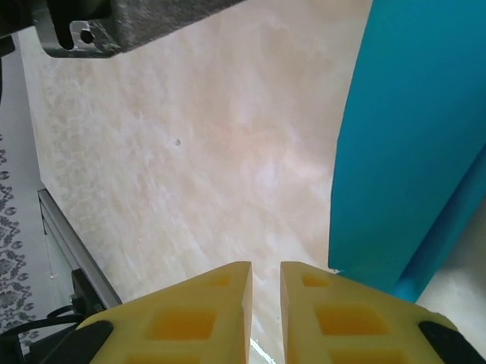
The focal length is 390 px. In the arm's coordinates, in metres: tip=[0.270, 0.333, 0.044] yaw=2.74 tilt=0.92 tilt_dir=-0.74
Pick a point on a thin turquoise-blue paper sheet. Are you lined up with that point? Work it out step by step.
Thin turquoise-blue paper sheet: at (475, 31)
Going straight down, the gripper lands at: (359, 237)
Gap right in the picture: about 0.029 m
Gap up in the picture: about 0.057 m
Picture right, in the arm's axes = (cos(yaw), sin(yaw)) = (cos(2.74), sin(2.74)) = (-0.920, 0.391)
Picture up, in the arm's axes = (-sin(yaw), cos(yaw)) = (-0.391, -0.920)
Move = gap right * picture right + gap up * picture up = 0.029 * (-0.920, 0.391) + 0.057 * (-0.391, -0.920) = (-0.049, -0.041) m
Goal = tip + move = (0.270, 0.333) + (-0.049, -0.041) = (0.221, 0.292) m
Distance to move = sqrt((-0.049)^2 + (-0.041)^2) = 0.064 m
Lined up (within 0.02 m)? 0.064 >= 0.02, so no
